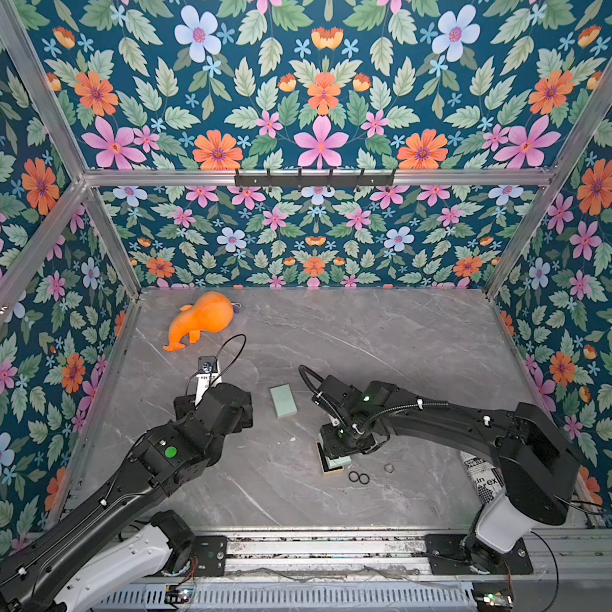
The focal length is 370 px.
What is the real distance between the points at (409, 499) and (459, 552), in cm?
13.0
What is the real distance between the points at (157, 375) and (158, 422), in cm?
14.1
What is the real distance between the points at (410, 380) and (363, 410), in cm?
44.5
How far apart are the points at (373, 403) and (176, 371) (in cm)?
62.6
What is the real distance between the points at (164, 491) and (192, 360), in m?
0.595
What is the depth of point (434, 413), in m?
0.542
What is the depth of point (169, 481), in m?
0.490
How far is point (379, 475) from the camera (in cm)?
86.5
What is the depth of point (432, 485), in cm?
84.8
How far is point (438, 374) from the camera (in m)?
1.022
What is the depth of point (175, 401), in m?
0.683
